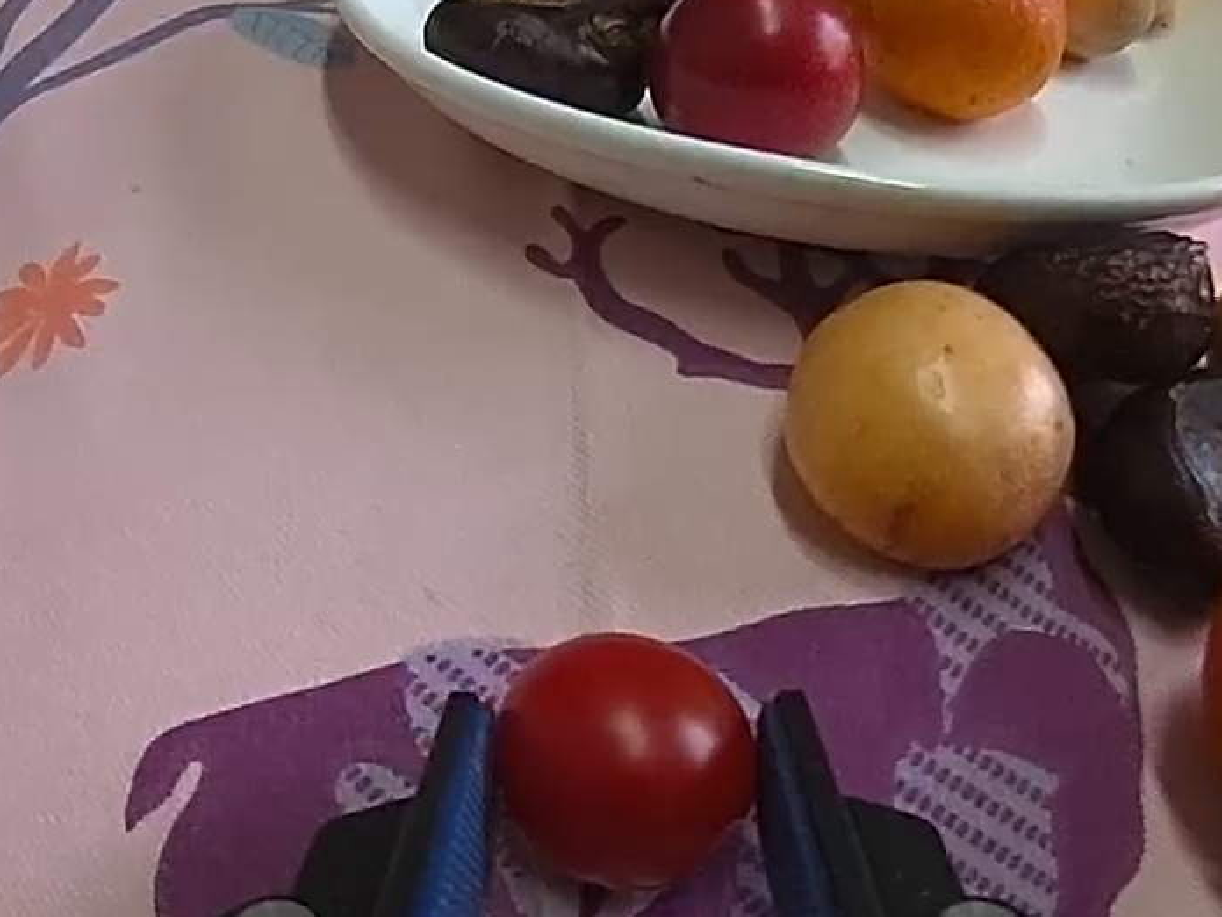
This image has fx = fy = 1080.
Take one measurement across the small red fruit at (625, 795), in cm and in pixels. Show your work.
Real size ≈ 3.0 cm
Endpoints: (625, 635), (625, 891)
Size in pixels = 891 - 635 = 256 px
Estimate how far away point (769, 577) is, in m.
0.157
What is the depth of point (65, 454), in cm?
17.0
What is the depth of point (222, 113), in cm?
23.8
